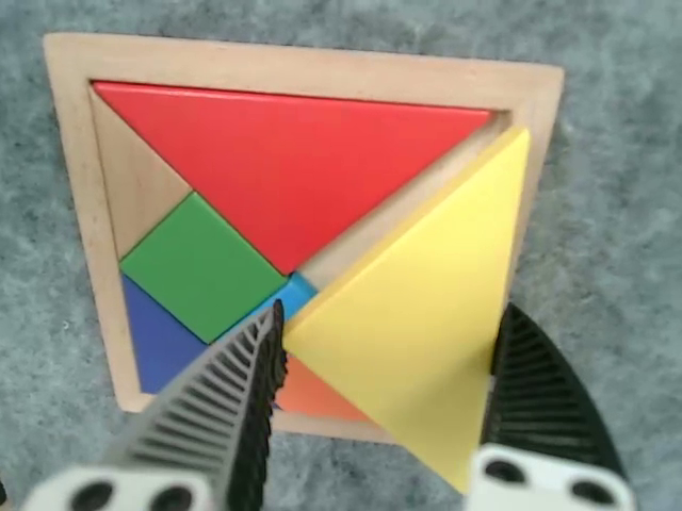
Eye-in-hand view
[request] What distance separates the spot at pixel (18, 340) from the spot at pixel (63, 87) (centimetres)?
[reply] 9.8
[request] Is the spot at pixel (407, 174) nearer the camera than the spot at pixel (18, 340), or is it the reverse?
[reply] spot at pixel (407, 174)
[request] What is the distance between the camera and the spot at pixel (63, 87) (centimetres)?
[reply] 11.9
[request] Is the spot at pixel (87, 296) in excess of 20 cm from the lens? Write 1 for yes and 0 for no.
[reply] 0
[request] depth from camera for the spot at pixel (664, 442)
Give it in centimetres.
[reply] 16.6
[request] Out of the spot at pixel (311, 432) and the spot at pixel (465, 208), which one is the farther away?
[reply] spot at pixel (311, 432)
